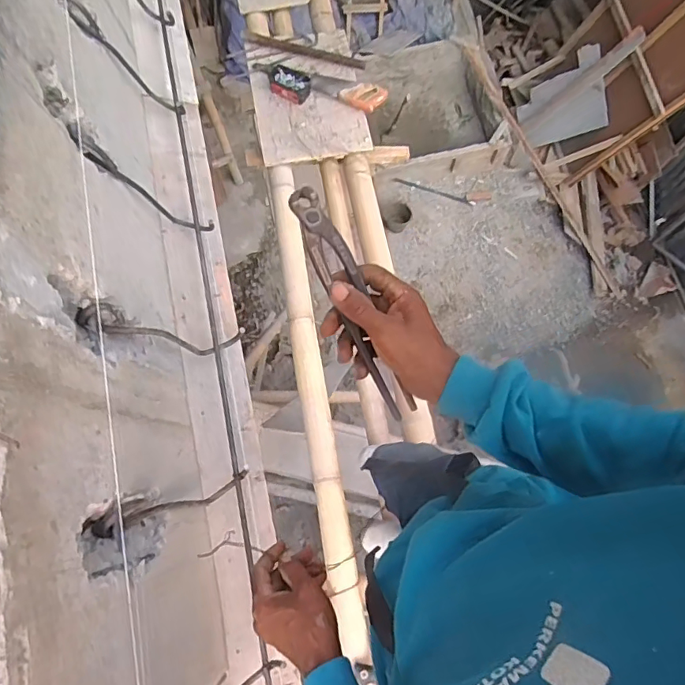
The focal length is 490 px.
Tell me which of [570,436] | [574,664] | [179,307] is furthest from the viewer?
[179,307]

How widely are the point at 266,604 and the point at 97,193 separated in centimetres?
48.4

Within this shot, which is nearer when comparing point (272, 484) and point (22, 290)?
point (22, 290)

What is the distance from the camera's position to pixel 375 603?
52.7 cm

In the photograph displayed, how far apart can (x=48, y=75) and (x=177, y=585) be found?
1.870 ft

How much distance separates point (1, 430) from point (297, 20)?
1.89 m

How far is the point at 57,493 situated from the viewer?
1.241ft

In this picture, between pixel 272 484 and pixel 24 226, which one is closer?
pixel 24 226

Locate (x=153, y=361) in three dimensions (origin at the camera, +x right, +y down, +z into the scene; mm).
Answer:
(-238, 23, 624)

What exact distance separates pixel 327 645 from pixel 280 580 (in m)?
0.09

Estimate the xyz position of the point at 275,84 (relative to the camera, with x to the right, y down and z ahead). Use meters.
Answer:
(-0.220, -0.849, 1.631)

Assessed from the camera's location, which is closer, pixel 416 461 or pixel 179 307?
pixel 416 461

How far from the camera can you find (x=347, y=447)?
1.85m

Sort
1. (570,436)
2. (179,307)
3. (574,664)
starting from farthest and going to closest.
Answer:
(179,307) → (570,436) → (574,664)

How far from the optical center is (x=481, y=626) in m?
0.31

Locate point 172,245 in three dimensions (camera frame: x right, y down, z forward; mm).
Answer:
(-270, -155, 786)

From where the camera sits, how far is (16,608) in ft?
1.02

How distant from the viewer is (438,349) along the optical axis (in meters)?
0.40

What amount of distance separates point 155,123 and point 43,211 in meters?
0.45

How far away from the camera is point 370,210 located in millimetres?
1596

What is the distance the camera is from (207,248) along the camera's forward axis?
31.92 inches

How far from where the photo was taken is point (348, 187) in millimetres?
1596

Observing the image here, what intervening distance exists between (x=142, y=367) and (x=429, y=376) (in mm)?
362
